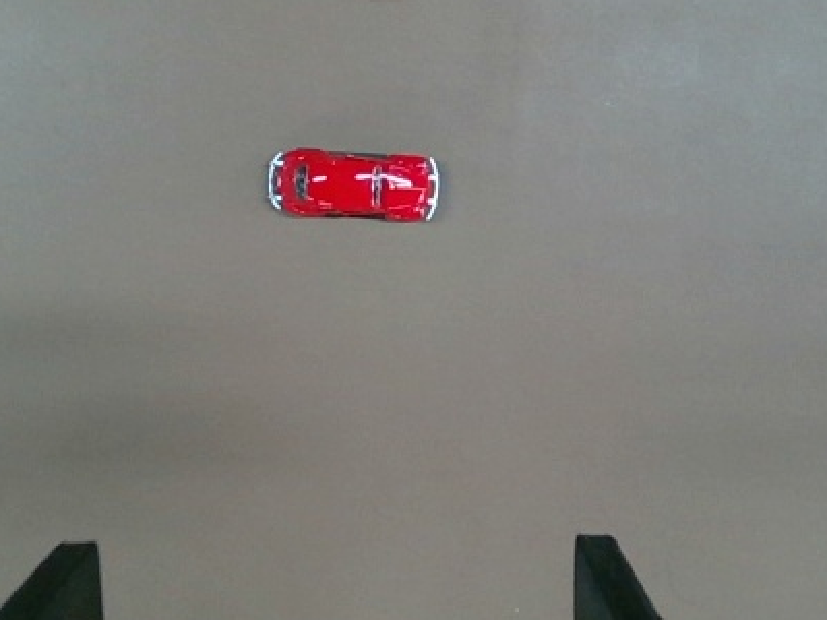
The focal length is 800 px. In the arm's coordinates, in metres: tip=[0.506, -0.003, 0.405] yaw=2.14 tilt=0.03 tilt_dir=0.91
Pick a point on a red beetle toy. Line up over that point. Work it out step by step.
Red beetle toy: pixel (352, 184)
Where the gripper would land: (373, 269)
Error right in the picture ≈ -0.012 m
Error up in the picture ≈ 0.062 m
Picture right, in the arm's axes = (cos(yaw), sin(yaw)) = (cos(2.14), sin(2.14)) = (-0.539, 0.842)
Picture up, in the arm's axes = (-sin(yaw), cos(yaw)) = (-0.842, -0.539)
Move = error right × picture right + error up × picture up = -0.012 × (-0.539, 0.842) + 0.062 × (-0.842, -0.539) = (-0.046, -0.044) m
Target = tip + move = (0.506, -0.003) + (-0.046, -0.044) = (0.460, -0.047) m
Length of the move = √((-0.046)² + (-0.044)²) = 0.064 m
Lined up before moving (within 0.02 m)? 0.064 ≥ 0.02, so no
